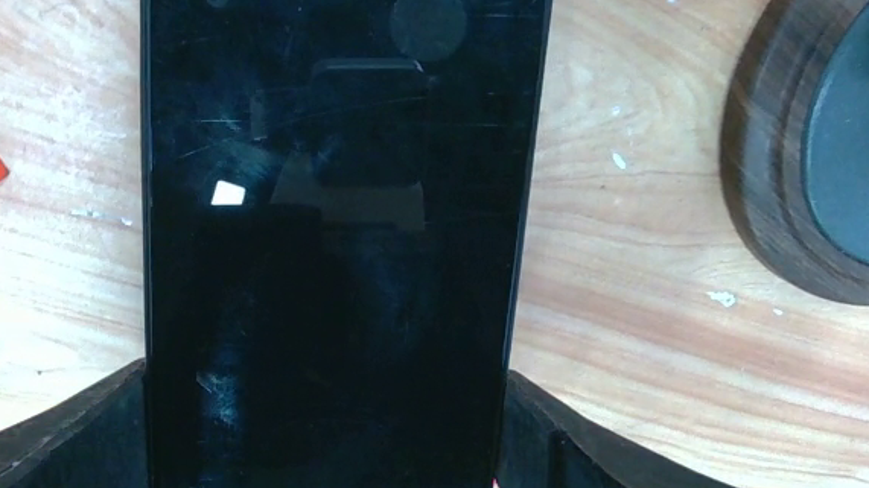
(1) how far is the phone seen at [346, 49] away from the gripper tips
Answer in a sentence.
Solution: From the end effector fingertips to the phone it is 0.072 m.
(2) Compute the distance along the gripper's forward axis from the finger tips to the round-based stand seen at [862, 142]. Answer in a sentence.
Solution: Measured along the approach axis, the fingertips are short of the round-based stand by 0.027 m.
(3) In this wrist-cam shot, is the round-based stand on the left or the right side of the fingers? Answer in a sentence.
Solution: To reach the round-based stand, the hand has to go right.
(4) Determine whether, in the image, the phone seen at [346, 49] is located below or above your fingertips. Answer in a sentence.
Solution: The phone seen at [346, 49] appears above the fingertips in the image.
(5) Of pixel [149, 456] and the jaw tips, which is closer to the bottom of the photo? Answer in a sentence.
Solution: Pixel [149, 456] is closer to the bottom edge than the jaw tips.
